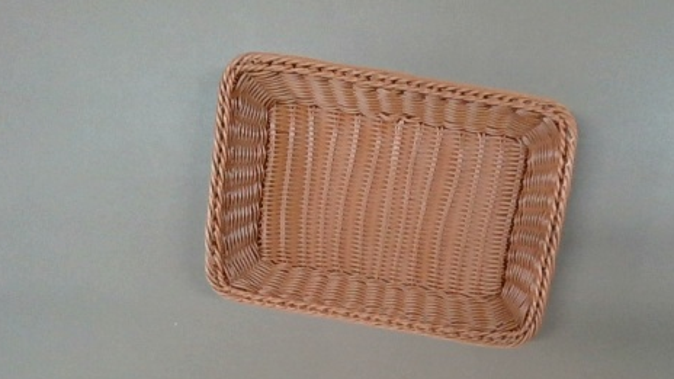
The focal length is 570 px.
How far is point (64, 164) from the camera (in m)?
0.616
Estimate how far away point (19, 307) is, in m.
0.648
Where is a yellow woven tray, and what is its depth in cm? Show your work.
Location: (381, 198)
Edge pixels: (212, 169), (560, 229)
Size in pixels = √((560 − 212)² + (229 − 169)²) = 353 px
True size ≈ 34.5 cm
Distance from the camera = focal length × true size ÷ size in pixels = 570 × 34.5 ÷ 353 = 55.7 cm
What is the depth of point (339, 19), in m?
0.575
